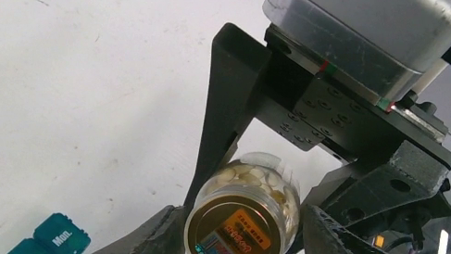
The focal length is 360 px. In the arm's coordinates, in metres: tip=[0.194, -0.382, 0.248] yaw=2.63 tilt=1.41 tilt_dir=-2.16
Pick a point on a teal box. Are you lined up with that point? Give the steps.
Teal box: at (56, 234)
Spot straight below the gripper: (244, 212)
Error right in the picture ≈ -0.074 m
Error up in the picture ≈ 0.040 m (as if seen from straight overhead; perspective puts the point's pixel below the landing spot)
Picture right, in the arm's axes = (cos(yaw), sin(yaw)) = (cos(2.63), sin(2.63)) = (-0.872, 0.490)
Picture up, in the arm's axes = (-sin(yaw), cos(yaw)) = (-0.490, -0.872)
Move = error right × picture right + error up × picture up = -0.074 × (-0.872, 0.490) + 0.040 × (-0.490, -0.872) = (0.045, -0.071) m
Target = tip + move = (0.194, -0.382) + (0.045, -0.071) = (0.239, -0.453) m
Length of the move = √(0.045² + (-0.071)²) = 0.084 m
Lined up (within 0.02 m)? 0.084 ≥ 0.02, so no
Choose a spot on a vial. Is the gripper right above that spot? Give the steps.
Vial: at (242, 222)
Spot straight below the gripper: (244, 212)
Error right in the picture ≈ -0.004 m
Error up in the picture ≈ -0.007 m
Picture right, in the arm's axes = (cos(yaw), sin(yaw)) = (cos(2.63), sin(2.63)) = (-0.872, 0.490)
Picture up, in the arm's axes = (-sin(yaw), cos(yaw)) = (-0.490, -0.872)
Move = error right × picture right + error up × picture up = -0.004 × (-0.872, 0.490) + (-0.007) × (-0.490, -0.872) = (0.007, 0.004) m
Target = tip + move = (0.194, -0.382) + (0.007, 0.004) = (0.201, -0.378) m
Length of the move = √(0.007² + 0.004²) = 0.008 m
Lined up (within 0.02 m)? 0.008 < 0.02, so yes
